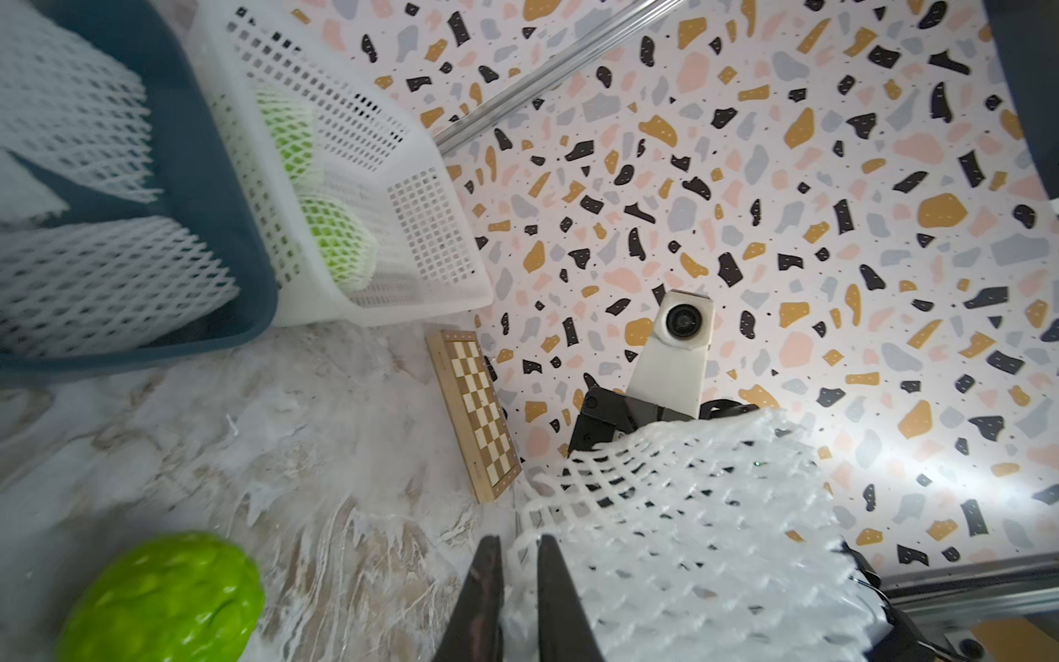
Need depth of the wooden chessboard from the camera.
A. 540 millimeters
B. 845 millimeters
A
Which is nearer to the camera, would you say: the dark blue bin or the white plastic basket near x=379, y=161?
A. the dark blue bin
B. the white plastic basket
A
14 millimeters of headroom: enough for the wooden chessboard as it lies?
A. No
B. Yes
A
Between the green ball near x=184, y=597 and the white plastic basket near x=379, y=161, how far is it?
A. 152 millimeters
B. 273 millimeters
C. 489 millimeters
C
